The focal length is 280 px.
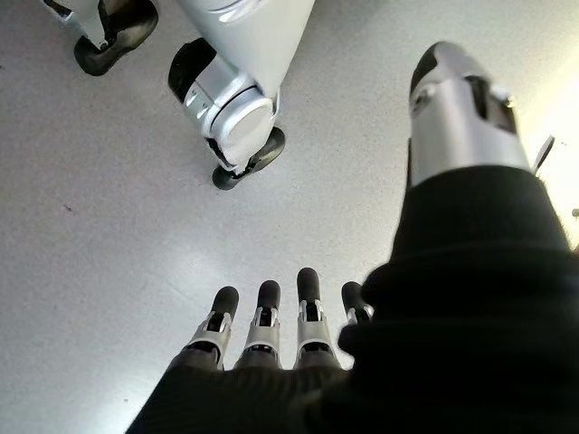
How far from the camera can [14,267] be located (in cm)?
62.7

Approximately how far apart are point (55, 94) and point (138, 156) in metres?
0.206

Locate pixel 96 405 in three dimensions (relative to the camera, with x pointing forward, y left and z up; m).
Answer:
(0.686, 0.468, -0.457)

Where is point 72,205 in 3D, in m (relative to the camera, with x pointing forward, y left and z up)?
(0.629, 0.479, 0.033)

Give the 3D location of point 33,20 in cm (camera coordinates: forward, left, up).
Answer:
(57.0, 52.3, 41.6)

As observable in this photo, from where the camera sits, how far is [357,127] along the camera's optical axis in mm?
678

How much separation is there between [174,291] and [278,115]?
489mm

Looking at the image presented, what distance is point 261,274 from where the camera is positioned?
0.695 m

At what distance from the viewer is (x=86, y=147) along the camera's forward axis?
61.6 centimetres

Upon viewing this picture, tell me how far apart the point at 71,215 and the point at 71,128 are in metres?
0.190

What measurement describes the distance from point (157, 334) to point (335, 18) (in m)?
0.851

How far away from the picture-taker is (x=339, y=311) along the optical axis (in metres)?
0.727

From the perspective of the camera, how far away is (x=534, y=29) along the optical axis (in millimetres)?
713

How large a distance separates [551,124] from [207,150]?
2.975 ft

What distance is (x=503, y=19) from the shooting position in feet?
2.293

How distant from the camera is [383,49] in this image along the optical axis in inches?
25.98

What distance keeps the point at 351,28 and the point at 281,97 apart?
0.222 meters

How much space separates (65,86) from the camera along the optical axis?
1.954 feet
